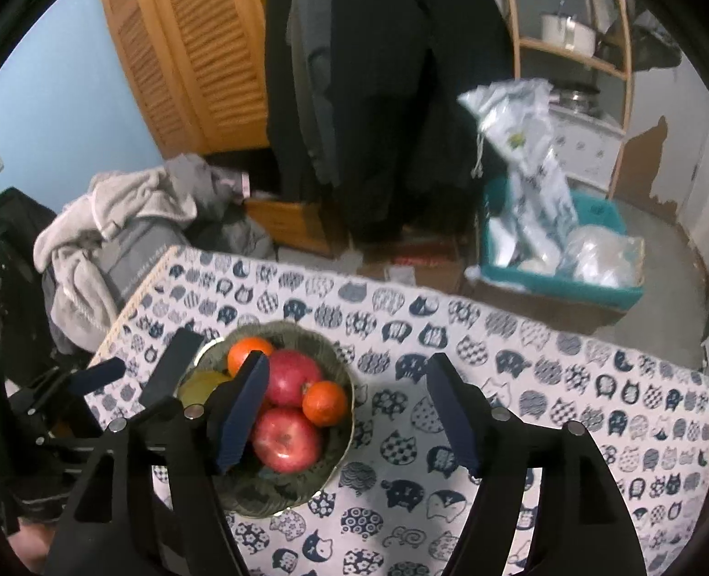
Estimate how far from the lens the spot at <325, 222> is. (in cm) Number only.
84
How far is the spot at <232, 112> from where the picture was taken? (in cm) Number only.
62
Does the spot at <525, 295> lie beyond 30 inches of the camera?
no
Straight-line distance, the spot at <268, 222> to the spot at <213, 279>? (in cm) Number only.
51
